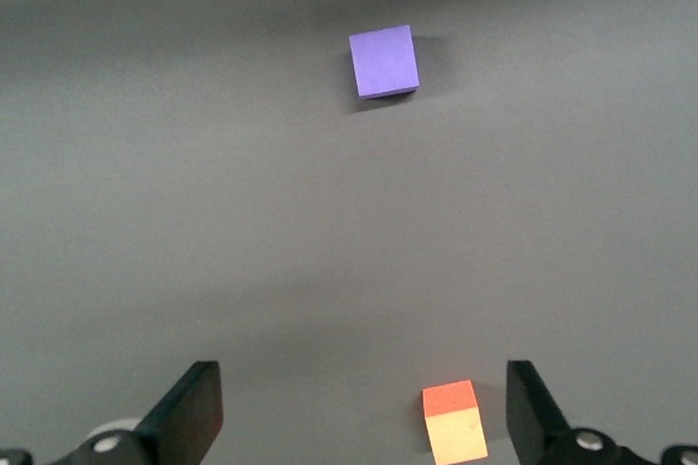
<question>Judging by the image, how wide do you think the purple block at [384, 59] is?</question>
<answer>2.4 in</answer>
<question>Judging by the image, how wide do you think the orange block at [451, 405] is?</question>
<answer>2.3 in</answer>
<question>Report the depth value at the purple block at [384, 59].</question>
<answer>18.8 in</answer>
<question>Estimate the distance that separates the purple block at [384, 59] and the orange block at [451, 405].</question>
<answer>15.2 in</answer>
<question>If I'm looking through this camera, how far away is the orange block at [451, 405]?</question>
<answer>21.8 in</answer>
